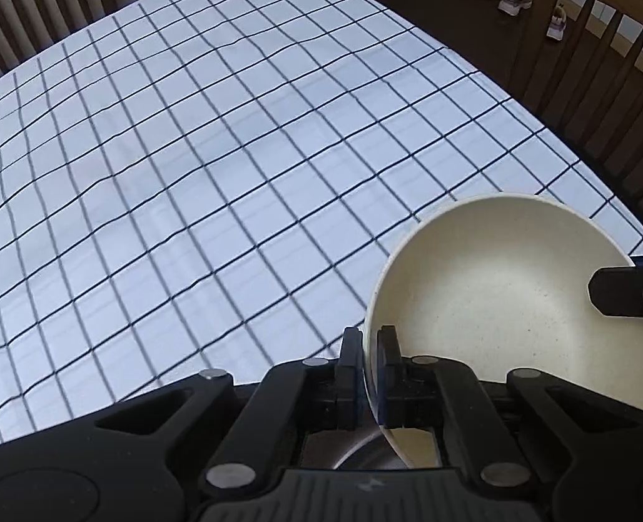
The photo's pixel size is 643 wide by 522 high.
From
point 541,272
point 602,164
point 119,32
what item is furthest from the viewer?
point 602,164

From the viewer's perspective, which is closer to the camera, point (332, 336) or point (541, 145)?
point (332, 336)

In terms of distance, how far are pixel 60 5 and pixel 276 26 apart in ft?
2.78

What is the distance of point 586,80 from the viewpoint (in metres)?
0.70

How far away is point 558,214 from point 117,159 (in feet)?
1.23

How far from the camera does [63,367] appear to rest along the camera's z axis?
315 mm

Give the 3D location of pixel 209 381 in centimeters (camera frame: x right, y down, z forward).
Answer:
(-2.4, 2.5, 9.5)

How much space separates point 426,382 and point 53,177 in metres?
0.42

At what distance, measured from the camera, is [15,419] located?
29.5 cm

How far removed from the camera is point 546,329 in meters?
0.17

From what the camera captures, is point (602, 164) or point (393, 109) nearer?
point (393, 109)

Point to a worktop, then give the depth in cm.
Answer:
(224, 160), 39.3 cm

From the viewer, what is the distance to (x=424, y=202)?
1.199ft

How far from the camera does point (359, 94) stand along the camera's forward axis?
0.42 metres

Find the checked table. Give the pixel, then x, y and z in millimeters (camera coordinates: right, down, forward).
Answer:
(199, 185), at (-103, -62, 382)

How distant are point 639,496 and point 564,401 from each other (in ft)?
0.11

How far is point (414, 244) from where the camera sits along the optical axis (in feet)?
0.52

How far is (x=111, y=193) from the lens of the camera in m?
0.38

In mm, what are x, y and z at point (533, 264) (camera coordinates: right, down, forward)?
(85, 2, 176)
